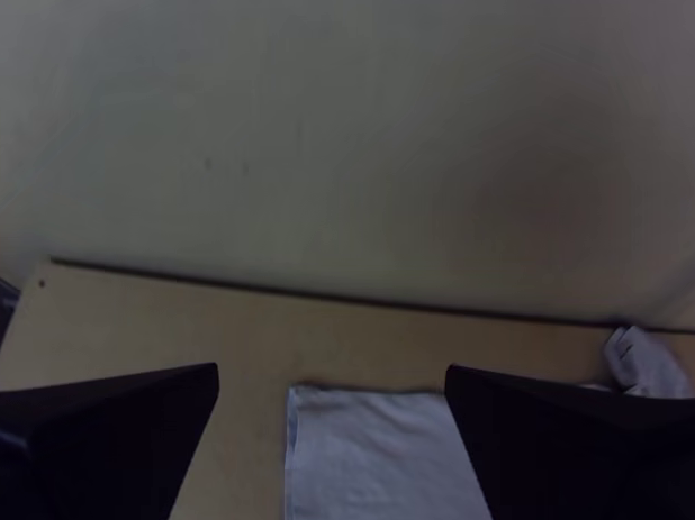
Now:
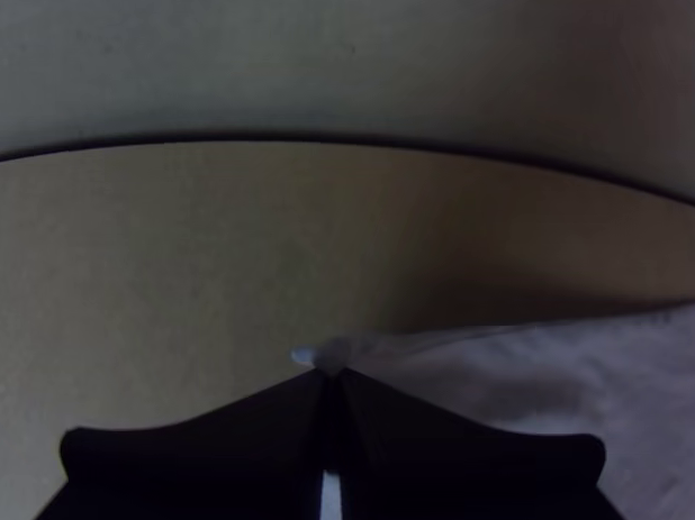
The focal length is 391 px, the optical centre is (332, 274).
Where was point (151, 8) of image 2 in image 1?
[239, 217]
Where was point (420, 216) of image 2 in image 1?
[365, 341]
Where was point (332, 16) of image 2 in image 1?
[328, 236]
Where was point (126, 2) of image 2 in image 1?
[227, 210]
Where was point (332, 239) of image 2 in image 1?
[319, 351]
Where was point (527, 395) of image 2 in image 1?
[428, 437]
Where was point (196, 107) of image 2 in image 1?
[245, 270]
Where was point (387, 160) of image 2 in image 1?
[349, 311]
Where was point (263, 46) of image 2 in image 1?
[291, 246]
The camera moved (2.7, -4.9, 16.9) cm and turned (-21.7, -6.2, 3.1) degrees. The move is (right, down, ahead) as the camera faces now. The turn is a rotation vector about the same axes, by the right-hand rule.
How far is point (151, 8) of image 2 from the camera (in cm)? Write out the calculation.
Same point in image 1: (239, 217)
Lens distortion: too large to triangulate
Depth ≈ 12.7 cm
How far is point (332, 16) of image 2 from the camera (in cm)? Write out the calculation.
Same point in image 1: (328, 236)
Lens distortion: too large to triangulate
Depth ≈ 14.0 cm
